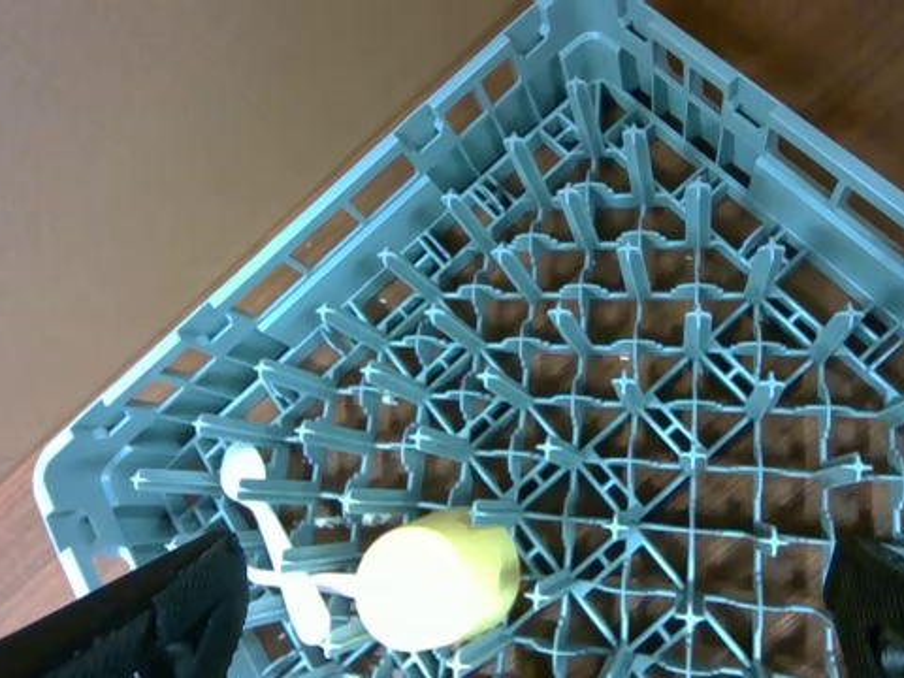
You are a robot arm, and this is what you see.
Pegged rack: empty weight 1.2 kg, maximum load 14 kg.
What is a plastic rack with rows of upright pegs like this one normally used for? It is normally used to hold dishes in place while they are washed or dried.
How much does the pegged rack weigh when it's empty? The pegged rack weighs 1.2 kg when empty.
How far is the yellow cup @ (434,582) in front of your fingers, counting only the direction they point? 14.5 cm.
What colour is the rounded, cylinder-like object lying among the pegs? It is pale yellow.
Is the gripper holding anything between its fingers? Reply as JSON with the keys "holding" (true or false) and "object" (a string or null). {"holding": false, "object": null}
